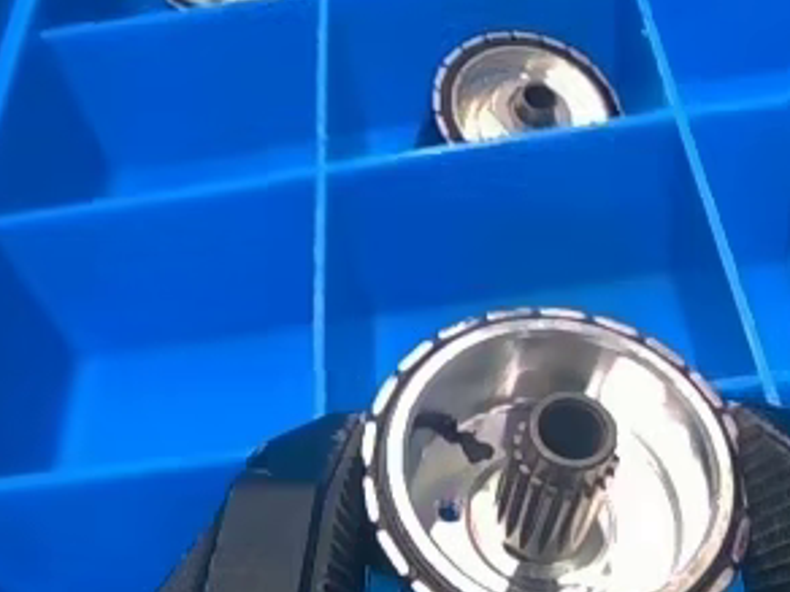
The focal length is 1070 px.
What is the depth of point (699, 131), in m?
0.153
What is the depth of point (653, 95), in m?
0.165
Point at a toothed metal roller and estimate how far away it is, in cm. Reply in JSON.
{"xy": [553, 482], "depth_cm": 8.8}
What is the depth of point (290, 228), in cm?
15.8
